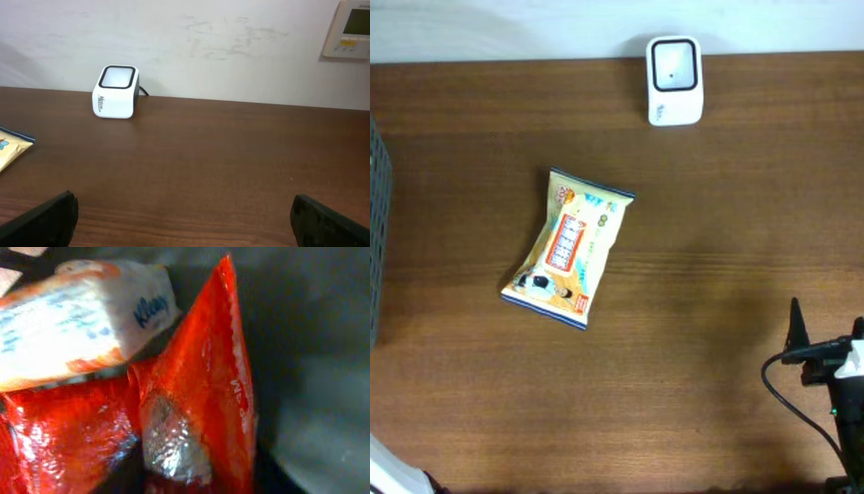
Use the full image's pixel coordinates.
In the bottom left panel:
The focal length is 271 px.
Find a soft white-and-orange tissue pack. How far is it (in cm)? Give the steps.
Location: (51, 339)
Opposite edges: (38, 281), (70, 377)
Size in pixels = √((70 - 38)² + (377 - 281)²) = 101 px
True size ≈ 2.8 cm
Distance from the camera = focal length · true size / size in pixels = 271 · 2.8 / 101 = 7.5 cm
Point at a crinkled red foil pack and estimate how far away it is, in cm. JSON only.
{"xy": [200, 378], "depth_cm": 6.5}
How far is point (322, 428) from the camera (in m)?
0.107
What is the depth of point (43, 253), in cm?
11.4
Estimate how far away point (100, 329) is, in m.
0.069
